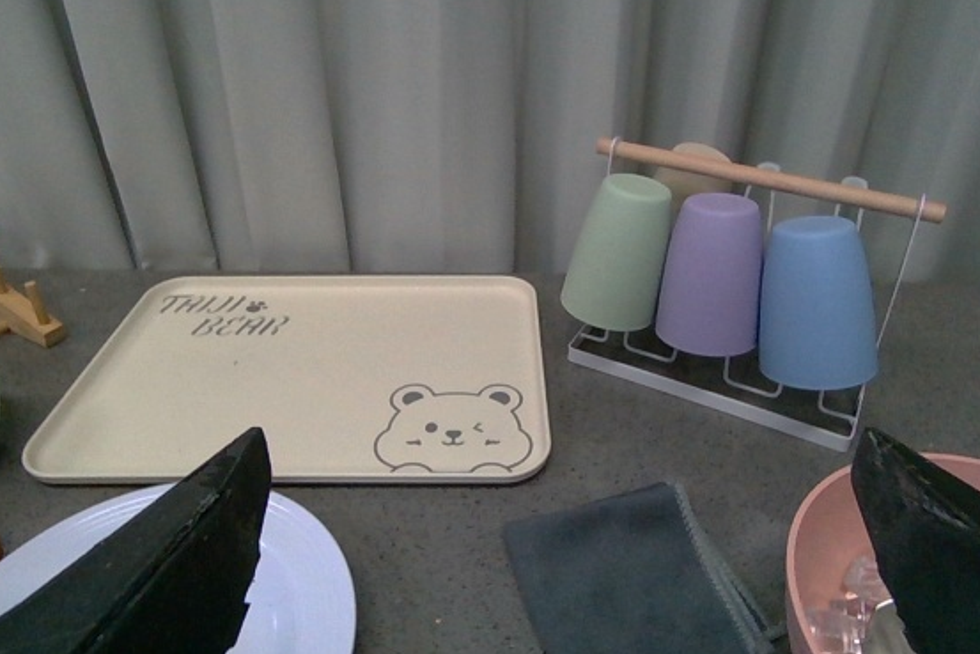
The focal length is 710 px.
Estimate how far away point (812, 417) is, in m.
0.55
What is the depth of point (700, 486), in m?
0.50
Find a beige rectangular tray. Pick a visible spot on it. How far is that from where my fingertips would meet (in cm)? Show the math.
Where the fingertips would meet: at (545, 445), depth ≈ 10.0 cm
Beige rectangular tray: at (373, 376), depth ≈ 61.0 cm
Forward = object depth - fingertip depth = 61.0 - 10.0 = 51.0 cm
Right of the fingertips ≈ -10.9 cm
Down from the fingertips ≈ 5.5 cm
Straight-line distance = √(forward² + right² + down²) = √(51.0² + (-10.9)² + 5.5²) = 52.4 cm
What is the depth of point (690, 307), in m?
0.53
